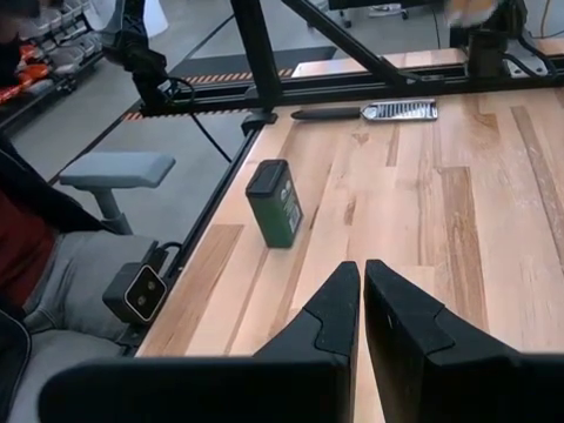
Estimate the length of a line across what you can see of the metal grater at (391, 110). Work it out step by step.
Physical span ≈ 11.6 cm
Edge pixels: (361, 111), (436, 109)
Apparent span = √((436 − 361)² + (111 − 109)²) = 75 px
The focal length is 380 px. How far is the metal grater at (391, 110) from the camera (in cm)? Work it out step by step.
Depth = focal length × physical span ÷ apparent span = 380 × 11.6 ÷ 75 = 58.8 cm
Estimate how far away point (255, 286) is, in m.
0.395
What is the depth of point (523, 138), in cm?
49.7
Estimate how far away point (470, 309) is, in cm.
33.4
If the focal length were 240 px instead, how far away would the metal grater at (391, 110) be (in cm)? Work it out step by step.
Depth = focal length × physical span ÷ apparent span = 240 × 11.6 ÷ 75 = 37.1 cm
